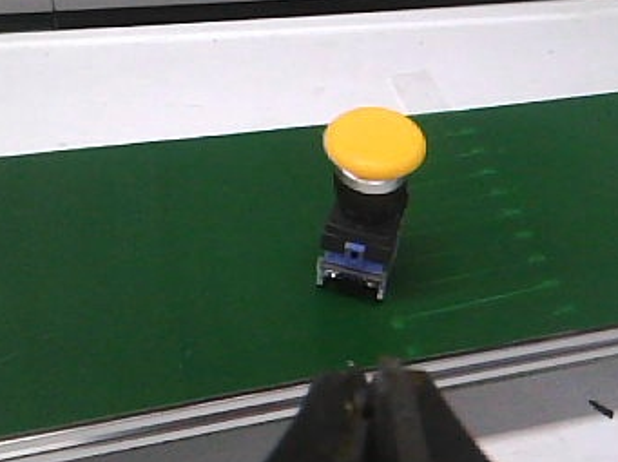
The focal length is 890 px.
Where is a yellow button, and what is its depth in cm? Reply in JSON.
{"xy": [374, 144], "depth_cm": 32.1}
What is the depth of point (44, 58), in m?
0.568
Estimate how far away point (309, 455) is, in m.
0.093
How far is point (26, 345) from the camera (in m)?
0.338
